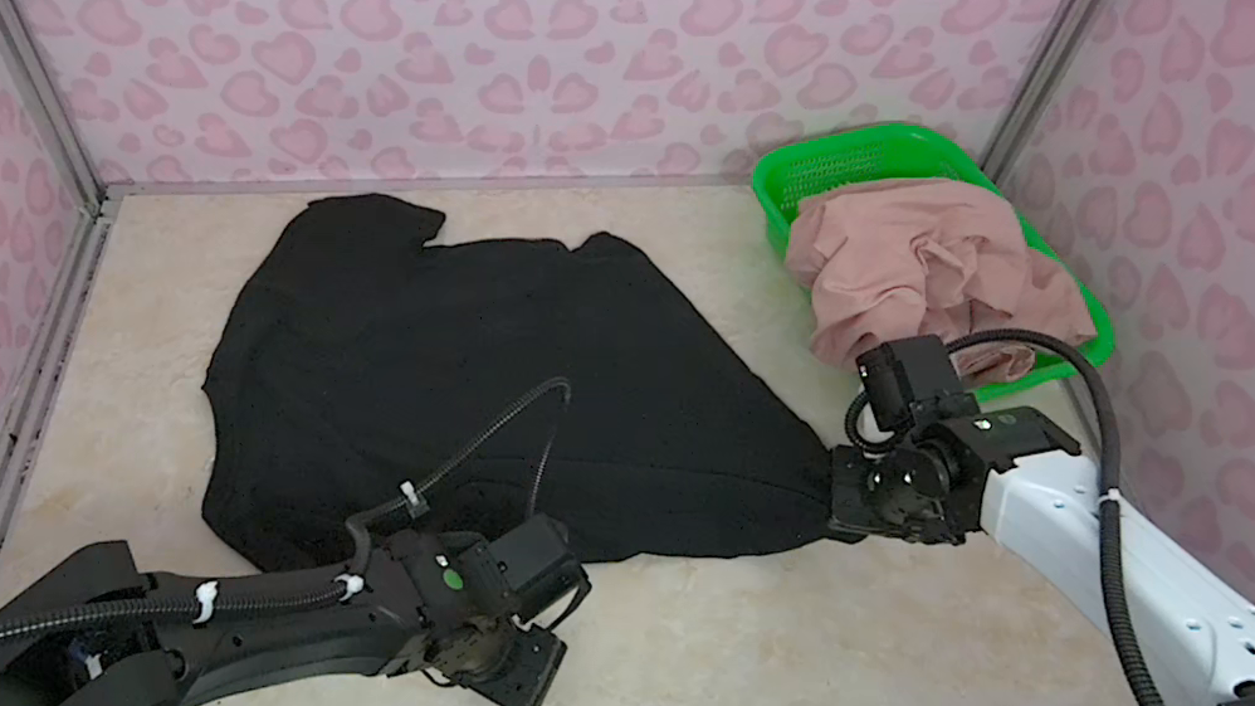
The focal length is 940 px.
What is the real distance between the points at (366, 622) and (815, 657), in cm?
50.1
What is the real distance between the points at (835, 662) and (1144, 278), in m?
0.53
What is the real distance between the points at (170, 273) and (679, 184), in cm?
66.1
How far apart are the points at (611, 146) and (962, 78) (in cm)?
43.2
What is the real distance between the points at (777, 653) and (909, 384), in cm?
32.1
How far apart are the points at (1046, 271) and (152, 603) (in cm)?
94.2
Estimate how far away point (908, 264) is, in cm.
90.5
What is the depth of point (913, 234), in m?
0.91
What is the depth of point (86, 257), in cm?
119.6
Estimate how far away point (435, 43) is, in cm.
110.9
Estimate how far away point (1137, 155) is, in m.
1.00
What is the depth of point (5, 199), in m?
1.09
